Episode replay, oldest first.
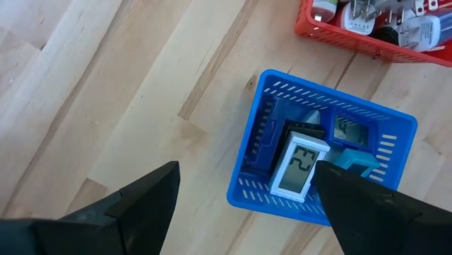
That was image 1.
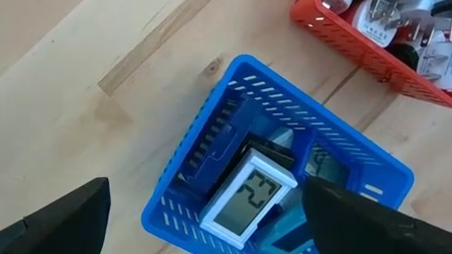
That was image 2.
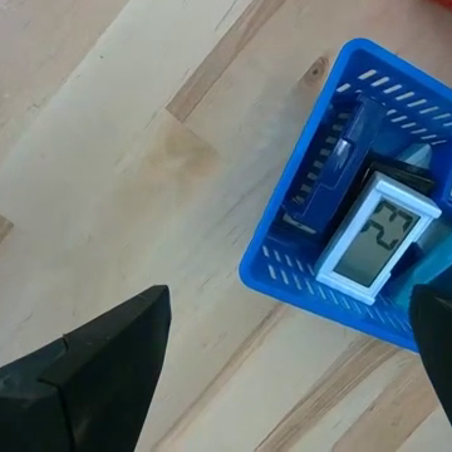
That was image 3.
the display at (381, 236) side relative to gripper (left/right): right
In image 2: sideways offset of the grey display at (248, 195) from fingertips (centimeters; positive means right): +3.6
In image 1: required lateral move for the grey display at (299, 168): right
